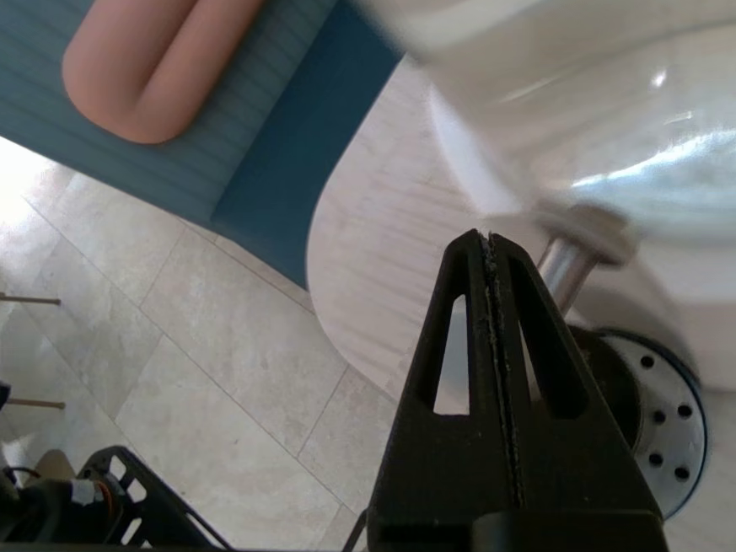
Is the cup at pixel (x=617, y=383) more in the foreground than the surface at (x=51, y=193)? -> yes
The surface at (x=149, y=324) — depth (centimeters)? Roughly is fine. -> 202 centimeters
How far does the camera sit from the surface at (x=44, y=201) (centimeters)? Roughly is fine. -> 290 centimeters
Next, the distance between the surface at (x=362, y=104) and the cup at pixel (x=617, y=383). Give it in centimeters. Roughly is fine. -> 83 centimeters
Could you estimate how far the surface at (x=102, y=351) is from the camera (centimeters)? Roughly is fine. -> 216 centimeters
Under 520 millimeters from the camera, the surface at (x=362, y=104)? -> no
